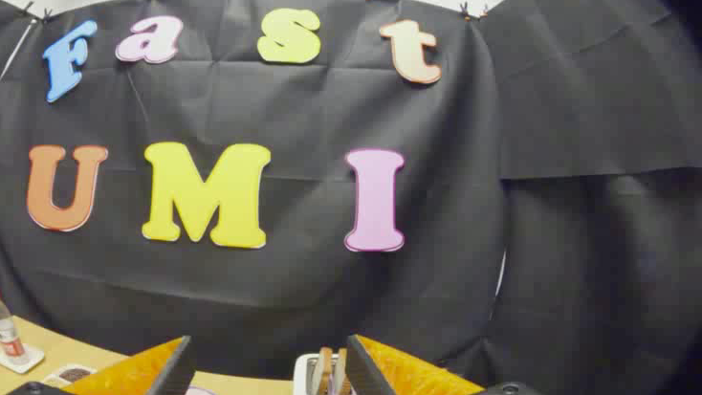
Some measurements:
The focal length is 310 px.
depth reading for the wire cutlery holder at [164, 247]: not in view
